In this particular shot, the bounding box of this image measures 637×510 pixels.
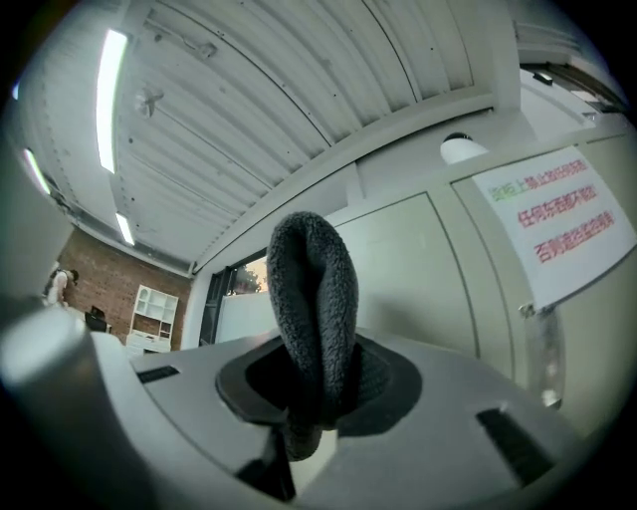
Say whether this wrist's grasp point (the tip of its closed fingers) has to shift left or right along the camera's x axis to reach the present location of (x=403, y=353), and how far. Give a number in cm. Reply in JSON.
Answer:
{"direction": "right", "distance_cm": 4.9}

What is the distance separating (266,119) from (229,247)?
1.810 metres

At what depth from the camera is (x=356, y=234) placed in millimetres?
198

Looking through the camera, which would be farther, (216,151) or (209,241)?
(209,241)

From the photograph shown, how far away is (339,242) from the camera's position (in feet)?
0.230

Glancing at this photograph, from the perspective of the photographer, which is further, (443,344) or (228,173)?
(228,173)

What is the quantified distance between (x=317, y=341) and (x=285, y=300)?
2.7 cm

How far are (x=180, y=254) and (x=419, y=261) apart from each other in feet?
14.941

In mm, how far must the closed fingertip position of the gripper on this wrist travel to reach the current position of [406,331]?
90

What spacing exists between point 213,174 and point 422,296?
71.22 inches

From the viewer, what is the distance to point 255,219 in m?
1.574

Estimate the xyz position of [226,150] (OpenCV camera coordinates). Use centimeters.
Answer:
(-80.8, -86.2, 104.1)

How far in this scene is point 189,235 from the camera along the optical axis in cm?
222.9

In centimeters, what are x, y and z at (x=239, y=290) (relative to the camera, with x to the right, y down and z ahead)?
(-126.0, 62.7, 215.8)

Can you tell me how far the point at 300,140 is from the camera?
103.9cm

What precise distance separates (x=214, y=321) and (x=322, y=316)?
3.038 meters

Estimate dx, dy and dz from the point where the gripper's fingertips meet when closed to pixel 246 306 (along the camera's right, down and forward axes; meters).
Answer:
(-0.947, 0.674, 1.673)

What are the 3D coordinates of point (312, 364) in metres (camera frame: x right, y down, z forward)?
(-0.004, 0.058, 0.066)

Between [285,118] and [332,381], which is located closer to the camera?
[332,381]

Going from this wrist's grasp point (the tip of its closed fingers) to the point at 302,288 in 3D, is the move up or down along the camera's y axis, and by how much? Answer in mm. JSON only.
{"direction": "up", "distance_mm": 34}

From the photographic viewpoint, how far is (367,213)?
0.200 meters

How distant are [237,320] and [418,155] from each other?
100.00 inches

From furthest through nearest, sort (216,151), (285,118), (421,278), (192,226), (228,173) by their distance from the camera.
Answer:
(192,226) → (228,173) → (216,151) → (285,118) → (421,278)

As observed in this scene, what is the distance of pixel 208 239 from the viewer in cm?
235.4

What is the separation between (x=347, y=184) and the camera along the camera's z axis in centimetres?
92.8

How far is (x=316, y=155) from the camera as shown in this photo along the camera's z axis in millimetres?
1149

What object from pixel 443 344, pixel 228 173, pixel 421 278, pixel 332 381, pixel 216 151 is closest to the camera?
pixel 332 381
